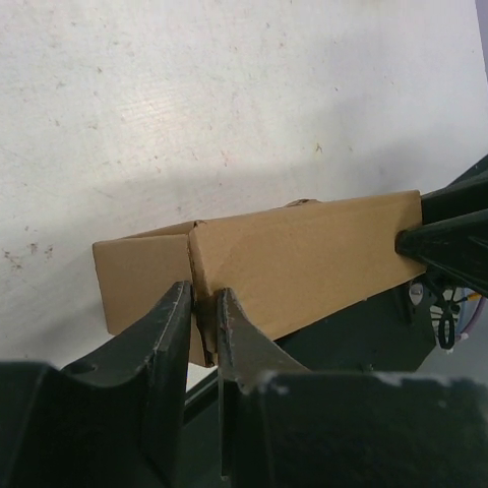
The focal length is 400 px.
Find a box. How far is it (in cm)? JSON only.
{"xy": [300, 259], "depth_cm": 17.8}
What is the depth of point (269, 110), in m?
0.297
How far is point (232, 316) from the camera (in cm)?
10.8
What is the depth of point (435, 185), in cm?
46.8
